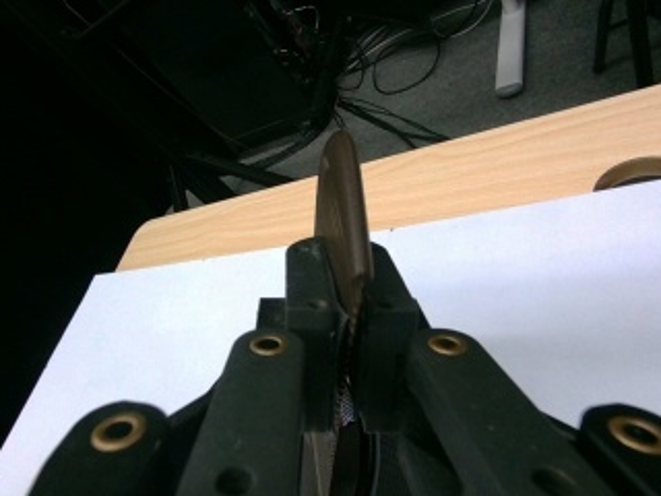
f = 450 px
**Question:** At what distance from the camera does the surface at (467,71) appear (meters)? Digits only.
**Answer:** 1.44

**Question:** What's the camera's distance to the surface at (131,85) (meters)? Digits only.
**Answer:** 1.28

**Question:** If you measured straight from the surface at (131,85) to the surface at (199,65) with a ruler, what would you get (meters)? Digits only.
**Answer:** 0.25

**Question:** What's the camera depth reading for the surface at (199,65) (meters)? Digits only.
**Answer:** 1.44

